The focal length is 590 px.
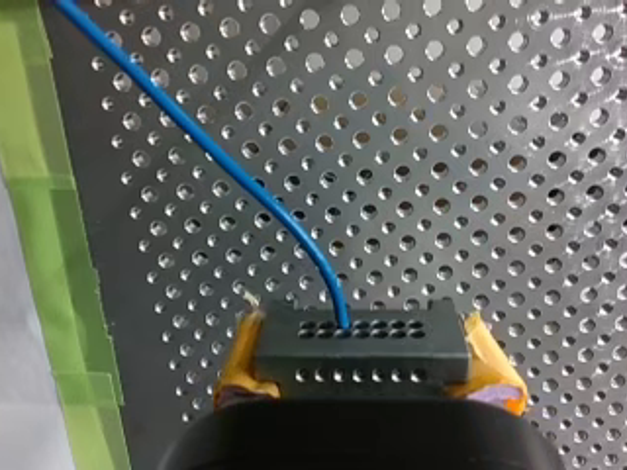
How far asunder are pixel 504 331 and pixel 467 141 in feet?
0.385

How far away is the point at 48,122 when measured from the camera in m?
0.326

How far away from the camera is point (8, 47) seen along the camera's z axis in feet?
1.032

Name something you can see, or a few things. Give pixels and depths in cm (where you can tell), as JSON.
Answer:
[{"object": "blue cable", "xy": [216, 159]}, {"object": "black connector", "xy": [363, 351], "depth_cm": 11.3}]

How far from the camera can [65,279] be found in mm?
360

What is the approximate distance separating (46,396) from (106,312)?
83mm

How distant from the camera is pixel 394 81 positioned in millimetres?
299

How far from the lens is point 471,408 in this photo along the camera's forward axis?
0.258 feet

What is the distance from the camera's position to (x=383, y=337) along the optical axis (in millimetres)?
118

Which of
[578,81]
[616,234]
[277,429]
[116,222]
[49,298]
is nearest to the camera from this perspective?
[277,429]

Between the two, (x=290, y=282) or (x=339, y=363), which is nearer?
(x=339, y=363)

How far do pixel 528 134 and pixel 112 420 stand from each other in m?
0.314

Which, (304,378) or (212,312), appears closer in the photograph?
(304,378)

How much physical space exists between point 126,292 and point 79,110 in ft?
0.352

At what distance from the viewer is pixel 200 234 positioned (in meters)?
0.340

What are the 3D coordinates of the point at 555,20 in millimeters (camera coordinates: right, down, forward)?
(116, -103, 281)

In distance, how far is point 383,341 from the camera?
0.380 ft

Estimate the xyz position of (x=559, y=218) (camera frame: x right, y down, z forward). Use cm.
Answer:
(13.4, -0.9, 31.5)
